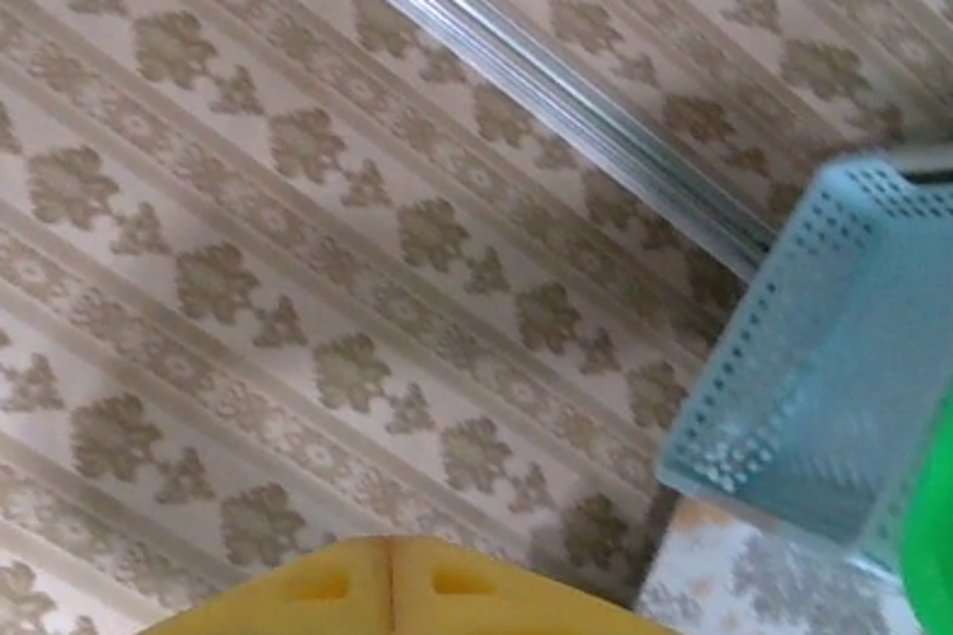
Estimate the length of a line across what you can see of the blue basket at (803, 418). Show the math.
Physical span ~ 28.9 cm
Opposite edges: (775, 521), (909, 152)
Span in pixels = sqrt((909 - 775)**2 + (521 - 152)**2) = 393 px
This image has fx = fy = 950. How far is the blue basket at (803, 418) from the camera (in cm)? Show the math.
Depth = focal length * physical span / span in pixels = 950 * 28.9 / 393 = 69.9 cm
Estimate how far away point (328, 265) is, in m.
0.797
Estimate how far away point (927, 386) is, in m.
0.647
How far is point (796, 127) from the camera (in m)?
0.781
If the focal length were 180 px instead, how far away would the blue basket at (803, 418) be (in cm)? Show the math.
Depth = focal length * physical span / span in pixels = 180 * 28.9 / 393 = 13.2 cm
